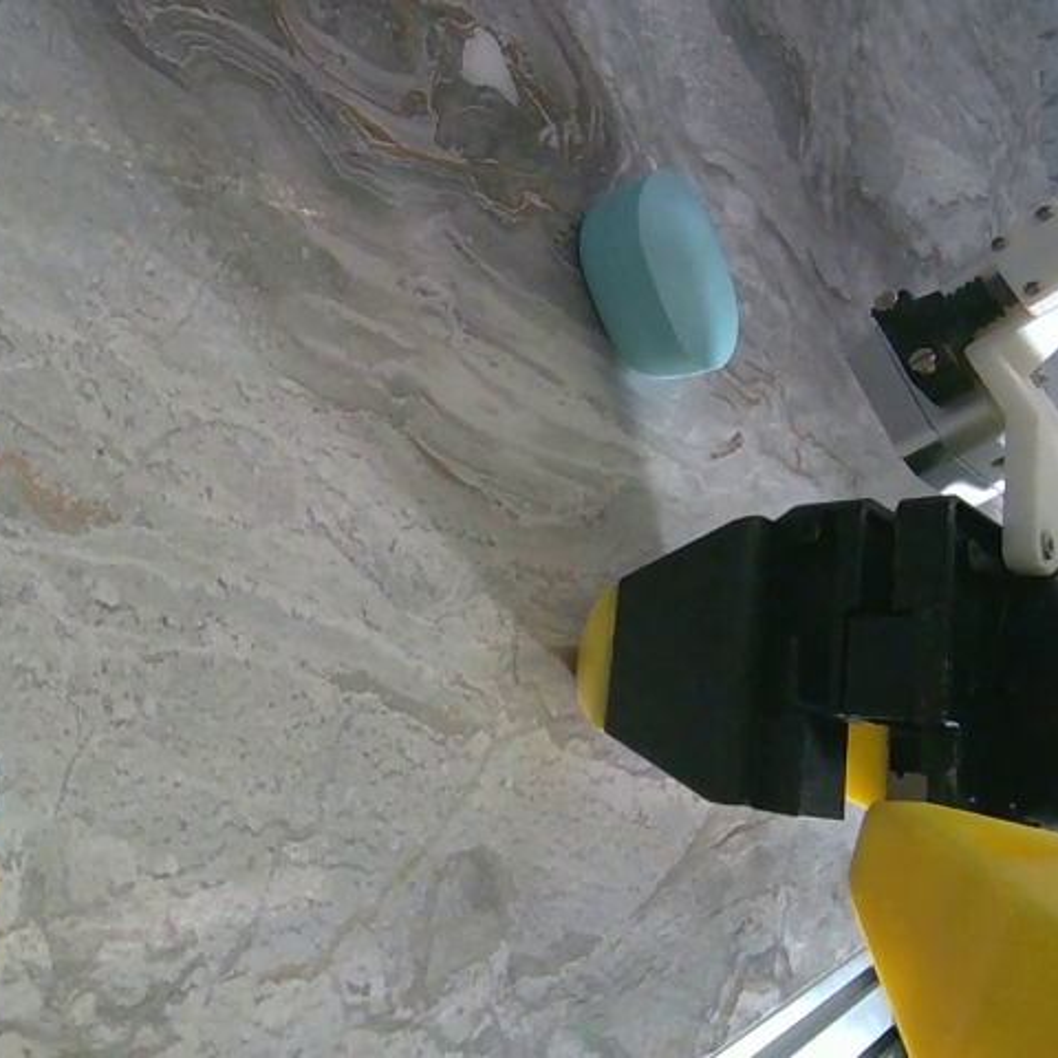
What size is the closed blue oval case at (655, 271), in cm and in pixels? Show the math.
True span ≈ 5.7 cm
Endpoints: (621, 184), (695, 373)
Span in pixels = √((695 - 621)² + (373 - 184)²) = 203 px
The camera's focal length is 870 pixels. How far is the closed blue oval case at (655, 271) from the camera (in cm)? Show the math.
Depth = focal length × true span / span in pixels = 870 × 5.7 / 203 = 24.4 cm
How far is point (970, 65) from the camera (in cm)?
51.7
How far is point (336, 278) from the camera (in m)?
0.195
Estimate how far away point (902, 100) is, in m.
0.437
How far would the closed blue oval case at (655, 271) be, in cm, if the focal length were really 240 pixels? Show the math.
Depth = focal length × true span / span in pixels = 240 × 5.7 / 203 = 6.7 cm
